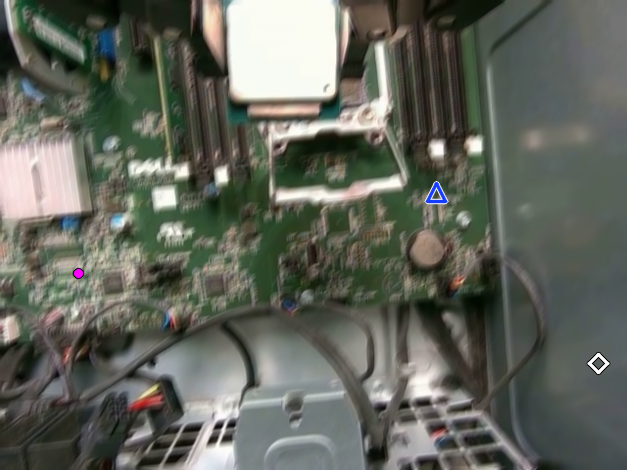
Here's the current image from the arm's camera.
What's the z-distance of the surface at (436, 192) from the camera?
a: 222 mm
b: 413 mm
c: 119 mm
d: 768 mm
a

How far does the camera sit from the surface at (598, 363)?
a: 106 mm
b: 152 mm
b

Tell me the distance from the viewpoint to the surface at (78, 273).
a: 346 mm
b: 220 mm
b

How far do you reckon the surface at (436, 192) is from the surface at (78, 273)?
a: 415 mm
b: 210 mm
b

